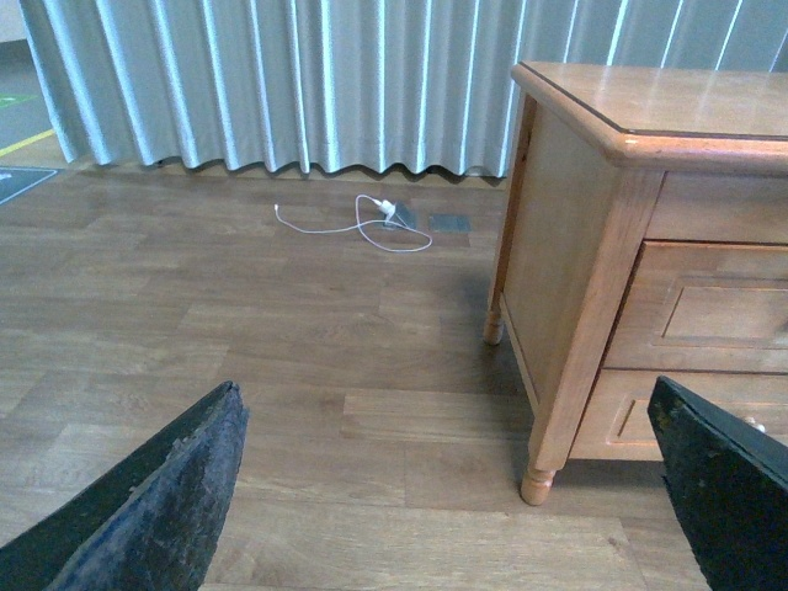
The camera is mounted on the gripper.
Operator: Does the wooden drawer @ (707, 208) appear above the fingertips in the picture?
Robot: Yes.
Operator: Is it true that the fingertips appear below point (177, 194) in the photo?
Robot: Yes.
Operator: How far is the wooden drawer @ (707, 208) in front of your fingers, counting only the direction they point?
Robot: I'd say 31.7 centimeters.
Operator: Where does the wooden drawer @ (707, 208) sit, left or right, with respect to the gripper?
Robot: Right, as far as I can tell.
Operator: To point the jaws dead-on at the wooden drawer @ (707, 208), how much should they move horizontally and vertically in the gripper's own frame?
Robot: It's 25.6 centimeters right and 7.0 centimeters down.
